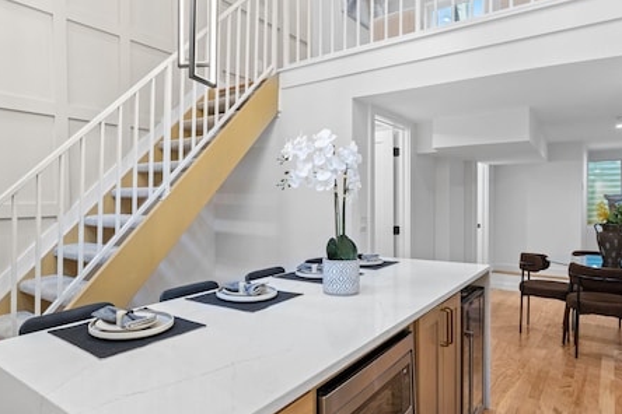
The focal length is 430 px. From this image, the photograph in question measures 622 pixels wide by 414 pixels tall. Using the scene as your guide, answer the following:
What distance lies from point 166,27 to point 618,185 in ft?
25.2

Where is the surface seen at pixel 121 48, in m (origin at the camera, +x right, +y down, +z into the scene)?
(-1.51, -1.26, 3.29)

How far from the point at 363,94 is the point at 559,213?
18.1ft

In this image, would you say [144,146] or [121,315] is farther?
[144,146]

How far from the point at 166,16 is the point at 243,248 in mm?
2212

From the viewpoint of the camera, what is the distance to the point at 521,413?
2768mm

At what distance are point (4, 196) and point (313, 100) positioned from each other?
7.83 feet

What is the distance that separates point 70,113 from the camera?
2.97 meters

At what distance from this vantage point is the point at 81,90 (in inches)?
120

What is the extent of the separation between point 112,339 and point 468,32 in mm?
2781

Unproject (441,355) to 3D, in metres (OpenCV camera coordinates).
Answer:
(0.57, 0.65, 1.98)

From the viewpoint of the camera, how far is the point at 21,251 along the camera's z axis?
2.70 m

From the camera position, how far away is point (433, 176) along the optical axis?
18.1 feet

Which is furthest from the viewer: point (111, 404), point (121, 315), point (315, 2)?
point (315, 2)

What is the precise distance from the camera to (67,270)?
8.78ft

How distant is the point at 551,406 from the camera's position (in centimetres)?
288

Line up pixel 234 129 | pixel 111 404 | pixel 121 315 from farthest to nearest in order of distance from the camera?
pixel 234 129
pixel 121 315
pixel 111 404

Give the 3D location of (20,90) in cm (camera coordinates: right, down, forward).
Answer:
(-191, -77, 266)

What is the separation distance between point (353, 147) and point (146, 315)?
105 cm

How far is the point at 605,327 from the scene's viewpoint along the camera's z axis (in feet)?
15.2

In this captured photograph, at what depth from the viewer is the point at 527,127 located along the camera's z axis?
3.91m

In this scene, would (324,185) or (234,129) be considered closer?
(324,185)

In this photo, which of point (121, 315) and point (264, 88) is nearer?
point (121, 315)
